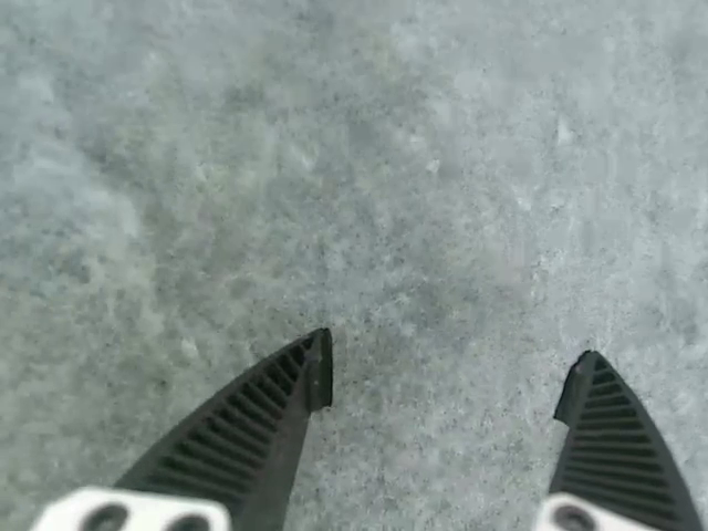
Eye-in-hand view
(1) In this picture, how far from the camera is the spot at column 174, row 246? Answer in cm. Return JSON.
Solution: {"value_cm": 12.9}
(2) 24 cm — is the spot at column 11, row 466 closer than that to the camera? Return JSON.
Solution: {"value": true}
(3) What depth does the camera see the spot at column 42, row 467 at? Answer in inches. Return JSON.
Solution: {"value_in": 4.5}
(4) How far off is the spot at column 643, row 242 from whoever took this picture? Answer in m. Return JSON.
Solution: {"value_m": 0.173}
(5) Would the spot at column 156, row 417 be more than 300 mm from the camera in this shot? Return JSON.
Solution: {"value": false}
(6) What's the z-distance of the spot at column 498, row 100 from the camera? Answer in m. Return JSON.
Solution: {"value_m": 0.162}
